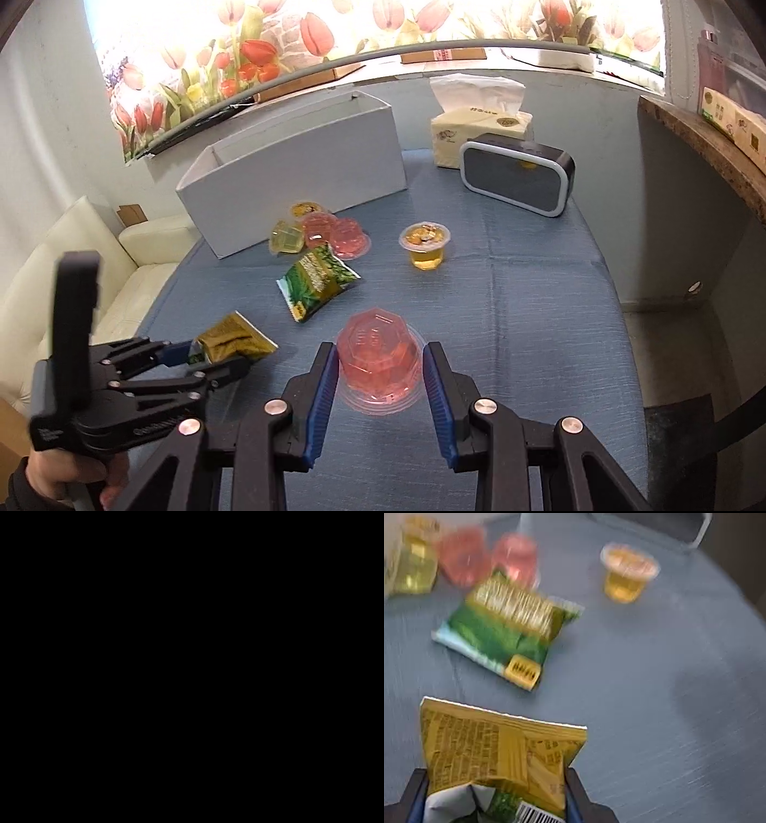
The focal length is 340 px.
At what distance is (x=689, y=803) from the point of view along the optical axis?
17.1 cm

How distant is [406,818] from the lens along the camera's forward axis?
7.8 cm

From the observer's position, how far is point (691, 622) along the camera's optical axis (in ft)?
0.914

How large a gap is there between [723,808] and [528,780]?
5.53 inches

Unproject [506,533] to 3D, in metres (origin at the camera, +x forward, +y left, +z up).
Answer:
(0.291, 0.058, 0.127)

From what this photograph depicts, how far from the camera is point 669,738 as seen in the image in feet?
0.638

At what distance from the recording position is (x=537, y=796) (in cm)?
9.3

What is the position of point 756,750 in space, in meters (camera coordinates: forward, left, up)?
(0.212, -0.135, -0.055)

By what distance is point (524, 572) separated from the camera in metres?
0.234

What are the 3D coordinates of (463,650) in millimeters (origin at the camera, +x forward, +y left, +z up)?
(182, 63, 10)

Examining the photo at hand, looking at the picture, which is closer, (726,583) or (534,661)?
(534,661)

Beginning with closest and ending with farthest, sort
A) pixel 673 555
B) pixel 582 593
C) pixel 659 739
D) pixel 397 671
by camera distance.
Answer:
pixel 397 671 < pixel 659 739 < pixel 582 593 < pixel 673 555

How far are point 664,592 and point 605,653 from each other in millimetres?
113

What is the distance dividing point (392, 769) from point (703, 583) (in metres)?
0.331

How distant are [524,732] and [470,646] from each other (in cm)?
8.6

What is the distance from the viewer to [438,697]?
0.542 ft

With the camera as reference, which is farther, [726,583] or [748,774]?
[726,583]

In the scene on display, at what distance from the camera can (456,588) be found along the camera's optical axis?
0.731 feet

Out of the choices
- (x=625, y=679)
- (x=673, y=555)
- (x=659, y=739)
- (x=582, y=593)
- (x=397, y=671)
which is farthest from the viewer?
(x=673, y=555)

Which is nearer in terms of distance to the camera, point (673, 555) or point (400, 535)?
point (400, 535)

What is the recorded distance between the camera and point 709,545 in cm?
85.6

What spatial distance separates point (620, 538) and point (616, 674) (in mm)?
197

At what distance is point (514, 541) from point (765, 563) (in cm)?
114.0
